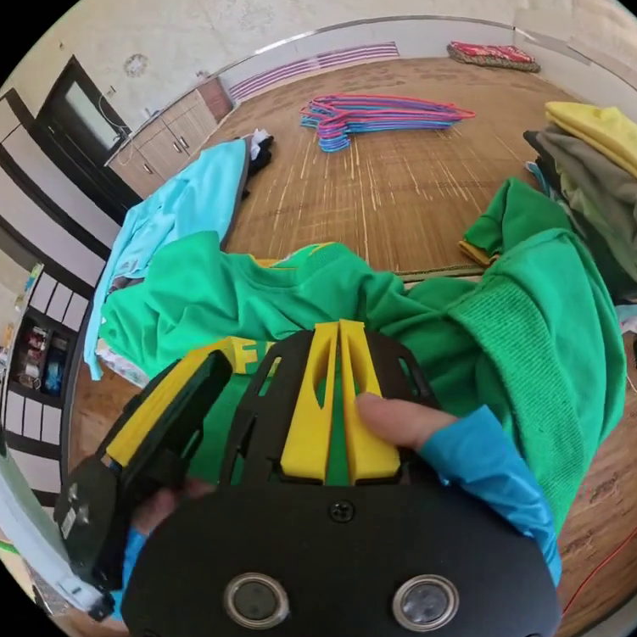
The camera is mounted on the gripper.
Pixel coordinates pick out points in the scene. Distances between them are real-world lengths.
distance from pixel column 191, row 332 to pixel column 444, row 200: 18.9 inches.
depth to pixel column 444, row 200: 14.7 inches.
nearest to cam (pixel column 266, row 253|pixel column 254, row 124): Pixel column 266, row 253.
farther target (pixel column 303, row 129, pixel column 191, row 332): Pixel column 303, row 129.
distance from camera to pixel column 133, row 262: 23.4 inches.
